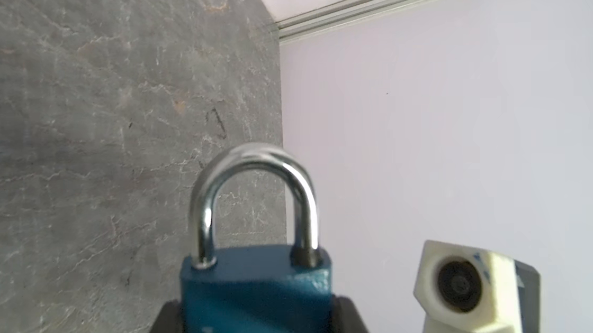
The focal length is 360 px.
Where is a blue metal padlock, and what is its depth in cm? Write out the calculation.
Pixel: (259, 293)
Endpoints: (180, 278), (330, 275)
Apparent size = √((330 − 180)² + (278 − 275)²) = 150 px
Real size ≈ 3.4 cm
Depth = focal length × real size / apparent size = 360 × 3.4 / 150 = 8.2 cm
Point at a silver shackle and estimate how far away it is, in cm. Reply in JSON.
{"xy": [251, 155], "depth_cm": 7.9}
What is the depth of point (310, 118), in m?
0.703
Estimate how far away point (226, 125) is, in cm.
46.0
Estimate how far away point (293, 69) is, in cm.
75.5
